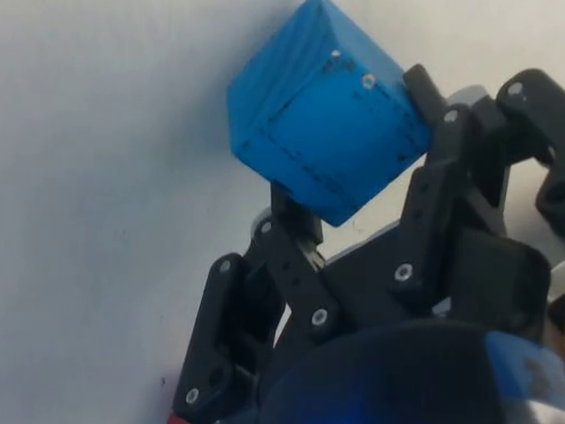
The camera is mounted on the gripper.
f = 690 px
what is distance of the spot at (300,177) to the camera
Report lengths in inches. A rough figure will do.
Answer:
8 in
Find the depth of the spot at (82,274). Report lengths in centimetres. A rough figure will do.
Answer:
32 cm
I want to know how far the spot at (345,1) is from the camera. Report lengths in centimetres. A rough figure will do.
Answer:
27 cm
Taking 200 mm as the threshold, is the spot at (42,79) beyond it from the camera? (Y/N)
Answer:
Y
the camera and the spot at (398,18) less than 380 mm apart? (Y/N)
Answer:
Y
